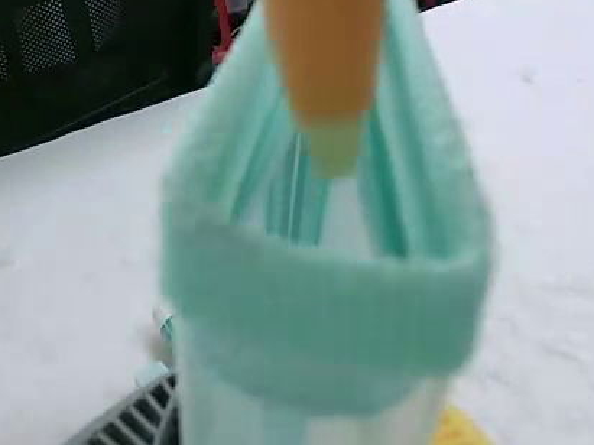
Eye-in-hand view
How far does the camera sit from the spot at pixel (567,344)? 33.2 centimetres
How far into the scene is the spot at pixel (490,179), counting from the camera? 44.4 centimetres
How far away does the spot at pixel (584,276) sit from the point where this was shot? 37.0 centimetres
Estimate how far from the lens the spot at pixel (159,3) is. 67.5 centimetres
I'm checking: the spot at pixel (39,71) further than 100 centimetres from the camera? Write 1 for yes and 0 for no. 0
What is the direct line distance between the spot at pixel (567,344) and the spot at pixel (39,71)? 52.6 centimetres
